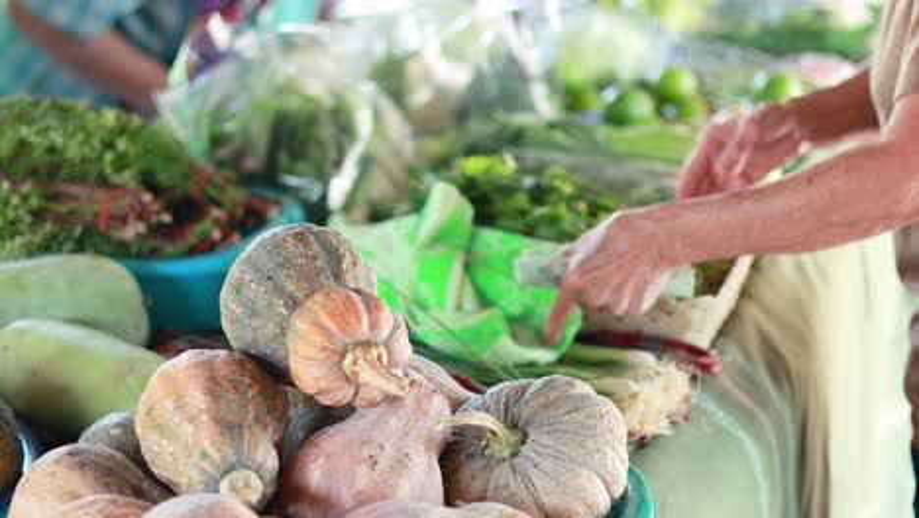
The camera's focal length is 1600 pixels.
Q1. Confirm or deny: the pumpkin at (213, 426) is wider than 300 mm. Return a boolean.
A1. False

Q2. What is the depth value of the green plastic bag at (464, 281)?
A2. 206.8 cm

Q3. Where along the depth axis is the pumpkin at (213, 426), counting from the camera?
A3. 141.7 cm

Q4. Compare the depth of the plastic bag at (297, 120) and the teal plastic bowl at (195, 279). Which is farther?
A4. The plastic bag

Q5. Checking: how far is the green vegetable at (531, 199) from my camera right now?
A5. 228.2 cm

